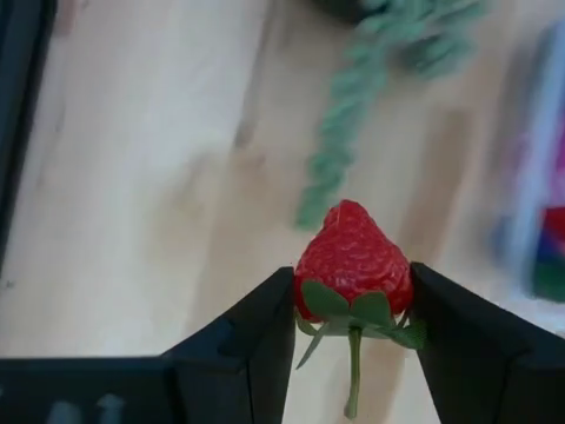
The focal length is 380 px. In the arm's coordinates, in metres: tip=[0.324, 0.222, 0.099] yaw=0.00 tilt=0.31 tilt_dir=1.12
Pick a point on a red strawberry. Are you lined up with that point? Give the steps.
Red strawberry: pixel (351, 259)
Where the gripper would land: (349, 282)
Gap right in the image ≈ -0.003 m
Gap up in the image ≈ 0.010 m
Image right, in the arm's axes = (cos(yaw), sin(yaw)) = (cos(0.00), sin(0.00)) = (1.000, 0.000)
Image up, in the arm's axes = (-sin(yaw), cos(yaw)) = (0.000, 1.000)
Move = gap right × image right + gap up × image up = -0.003 × (1.000, 0.000) + 0.010 × (0.000, 1.000) = (-0.003, 0.010) m
Target = tip + move = (0.324, 0.222) + (-0.003, 0.010) = (0.321, 0.232) m
Length of the move = √((-0.003)² + 0.010²) = 0.010 m
Lined up (within 0.02 m)? 0.010 < 0.02, so yes
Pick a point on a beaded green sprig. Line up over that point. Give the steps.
Beaded green sprig: pixel (430, 59)
Where the gripper would land: (349, 282)
Gap right in the image ≈ 0.056 m
Gap up in the image ≈ 0.089 m
Image right, in the arm's axes = (cos(yaw), sin(yaw)) = (cos(0.00), sin(0.00)) = (1.000, 0.000)
Image up, in the arm's axes = (-sin(yaw), cos(yaw)) = (0.000, 1.000)
Move = gap right × image right + gap up × image up = 0.056 × (1.000, 0.000) + 0.089 × (0.000, 1.000) = (0.056, 0.089) m
Target = tip + move = (0.324, 0.222) + (0.056, 0.089) = (0.380, 0.311) m
Length of the move = √(0.056² + 0.089²) = 0.105 m
Lined up before moving (within 0.02 m)? 0.105 ≥ 0.02, so no
